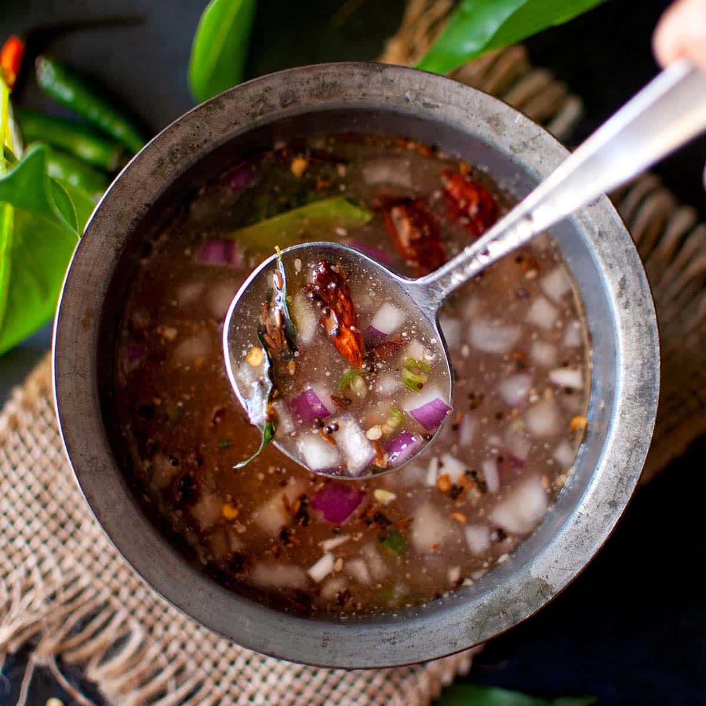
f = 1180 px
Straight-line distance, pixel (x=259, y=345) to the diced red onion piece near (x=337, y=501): 1.7 inches.
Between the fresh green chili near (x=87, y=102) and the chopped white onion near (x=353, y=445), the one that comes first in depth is the chopped white onion.
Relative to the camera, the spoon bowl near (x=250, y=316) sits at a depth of 10.4 inches.
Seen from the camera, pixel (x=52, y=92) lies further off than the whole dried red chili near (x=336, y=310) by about 2.8 inches.
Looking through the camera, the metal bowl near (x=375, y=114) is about 10.6 inches away.
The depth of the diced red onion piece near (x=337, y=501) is 10.9 inches.
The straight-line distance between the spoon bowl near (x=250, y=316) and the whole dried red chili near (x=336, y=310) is 0.8 inches.
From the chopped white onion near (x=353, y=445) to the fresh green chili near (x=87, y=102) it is 5.2 inches.
